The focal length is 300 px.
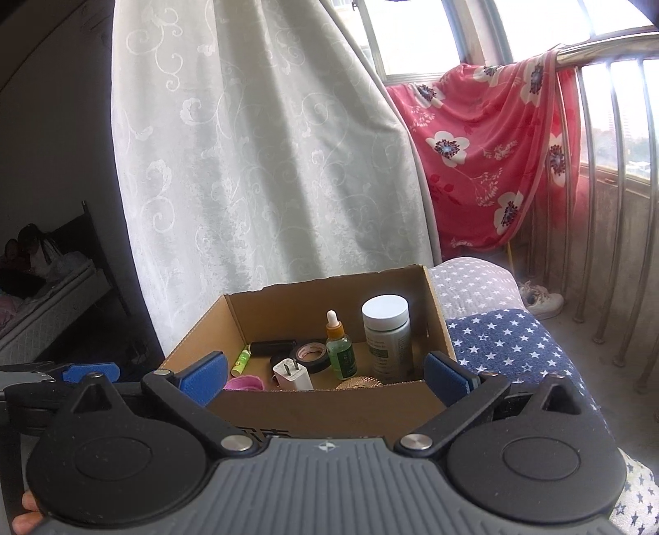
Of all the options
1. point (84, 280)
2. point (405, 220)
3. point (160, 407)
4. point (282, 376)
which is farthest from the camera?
point (84, 280)

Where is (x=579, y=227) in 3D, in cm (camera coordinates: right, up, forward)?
(98.7, 20.8, 89.7)

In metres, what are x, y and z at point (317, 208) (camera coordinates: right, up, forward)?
(-0.035, 0.247, 1.049)

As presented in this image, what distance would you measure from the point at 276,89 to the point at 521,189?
993mm

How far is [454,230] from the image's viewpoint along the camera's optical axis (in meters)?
1.381

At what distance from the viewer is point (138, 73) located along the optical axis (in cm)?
42.0

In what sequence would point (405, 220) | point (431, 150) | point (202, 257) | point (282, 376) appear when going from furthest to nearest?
point (431, 150), point (405, 220), point (202, 257), point (282, 376)

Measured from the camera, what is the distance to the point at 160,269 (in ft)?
1.762

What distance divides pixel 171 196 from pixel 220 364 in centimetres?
56.3

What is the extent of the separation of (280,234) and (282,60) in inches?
25.06

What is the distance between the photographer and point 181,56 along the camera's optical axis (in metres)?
0.489

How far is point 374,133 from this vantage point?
1.050 m

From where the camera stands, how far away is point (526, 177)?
3.235 feet

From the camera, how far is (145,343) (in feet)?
4.840

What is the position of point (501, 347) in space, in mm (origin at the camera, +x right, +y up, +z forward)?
(230, -89, 358)

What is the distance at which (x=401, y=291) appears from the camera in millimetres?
413

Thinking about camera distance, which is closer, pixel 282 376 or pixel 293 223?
pixel 282 376

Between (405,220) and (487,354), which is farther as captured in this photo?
(405,220)

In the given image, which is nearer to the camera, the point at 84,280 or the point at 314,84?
the point at 314,84

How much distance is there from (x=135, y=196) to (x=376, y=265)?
3.085ft

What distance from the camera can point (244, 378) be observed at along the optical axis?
39.8cm

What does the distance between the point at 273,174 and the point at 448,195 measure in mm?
829

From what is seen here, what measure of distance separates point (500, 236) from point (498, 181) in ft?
0.800
